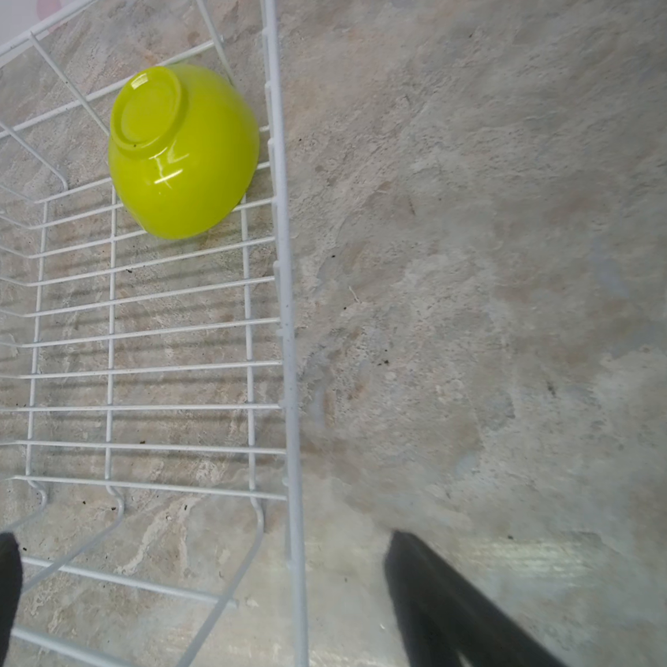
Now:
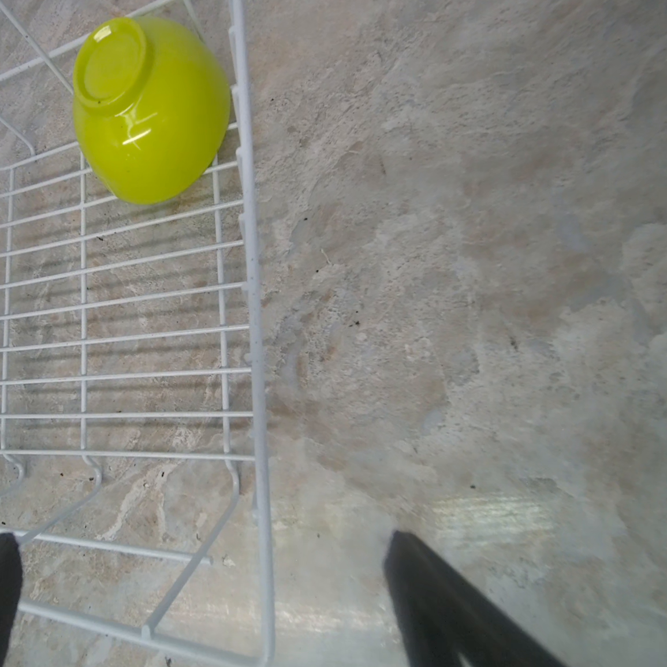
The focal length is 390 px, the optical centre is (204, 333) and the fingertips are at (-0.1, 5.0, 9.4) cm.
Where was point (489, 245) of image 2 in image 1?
[523, 288]
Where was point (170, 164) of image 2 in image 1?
[200, 202]
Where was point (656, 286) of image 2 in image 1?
out of view
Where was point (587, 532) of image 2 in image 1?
[636, 593]
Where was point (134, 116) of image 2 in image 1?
[168, 158]
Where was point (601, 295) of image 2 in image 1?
[644, 343]
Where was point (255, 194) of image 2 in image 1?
[288, 233]
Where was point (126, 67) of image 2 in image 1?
[162, 113]
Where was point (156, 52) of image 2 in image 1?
[190, 99]
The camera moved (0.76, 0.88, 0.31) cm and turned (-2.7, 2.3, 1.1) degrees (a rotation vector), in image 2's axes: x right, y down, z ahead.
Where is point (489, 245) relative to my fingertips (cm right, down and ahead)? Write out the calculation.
In image 1: (523, 288)
Lens distortion: small, but non-square pixels can throw off triangulation
Depth ≈ 21.5 cm
Right of the camera ≈ 15.9 cm
Down from the camera ≈ -4.6 cm
From the fingertips = (right, down, depth) − fingertips = (15.9, -4.6, 21.5) − (-0.1, 5.0, 9.4) = (16.0, -9.6, 12.1) cm
Is that point where the fingertips would close? no
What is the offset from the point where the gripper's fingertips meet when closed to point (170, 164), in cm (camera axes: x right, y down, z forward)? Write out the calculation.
In image 1: (200, 202)
Lens distortion: small, but non-square pixels can throw off triangulation
Depth ≈ 24.5 cm
Right of the camera ≈ -2.1 cm
Down from the camera ≈ -10.0 cm
From the fingertips = (right, down, depth) − fingertips = (-2.1, -10.0, 24.5) − (-0.1, 5.0, 9.4) = (-2.0, -15.0, 15.1) cm
Is that point where the fingertips would close? no
